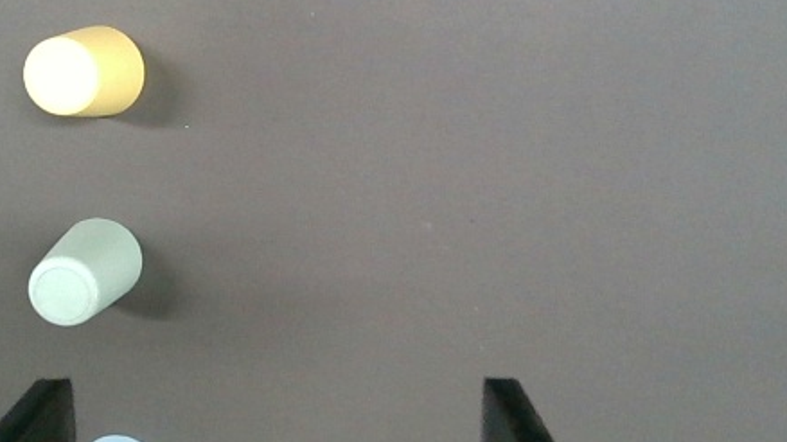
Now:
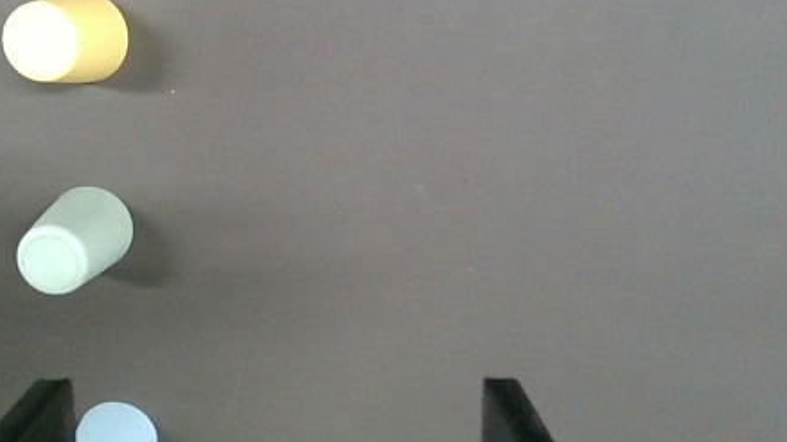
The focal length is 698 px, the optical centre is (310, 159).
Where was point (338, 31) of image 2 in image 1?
[350, 71]
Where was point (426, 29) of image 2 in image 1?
[436, 71]
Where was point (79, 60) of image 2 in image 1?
[98, 94]
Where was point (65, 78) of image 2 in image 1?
[83, 112]
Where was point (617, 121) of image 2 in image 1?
[622, 164]
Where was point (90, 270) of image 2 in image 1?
[100, 302]
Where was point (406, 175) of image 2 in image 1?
[415, 213]
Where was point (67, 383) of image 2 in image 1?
on the gripper
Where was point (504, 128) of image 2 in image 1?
[511, 169]
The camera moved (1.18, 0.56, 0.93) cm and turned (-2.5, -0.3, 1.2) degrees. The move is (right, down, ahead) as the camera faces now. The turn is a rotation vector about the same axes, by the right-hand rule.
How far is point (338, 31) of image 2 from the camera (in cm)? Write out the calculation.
In image 1: (350, 71)
Lens distortion: small
Corrected for the turn = (350, 71) rotated by (2.5, 0.3, -1.2) degrees = (352, 39)
Parallax in x = 352 - 338 = 14 px
Pixels from centre = 352 - 310 = 42 px
Depth = (focal length · move right - pixels from centre · move ahead) / parallax = (698 · 1.18 - 42 · 0.93) / 14 = (823.64 - 39.06) / 14 = 784.58 / 14 = 56.0 cm
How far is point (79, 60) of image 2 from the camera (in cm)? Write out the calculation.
In image 1: (98, 94)
Lens distortion: small
Corrected for the turn = (98, 94) rotated by (2.5, 0.3, -1.2) degrees = (99, 68)
Parallax in x = 99 - 79 = 20 px
Pixels from centre = 99 - 310 = -211 px
Depth = (focal length · move right - pixels from centre · move ahead) / parallax = (698 · 1.18 - (-211) · 0.93) / 20 = (823.64 - (-196.23)) / 20 = 1019.87 / 20 = 51.0 cm
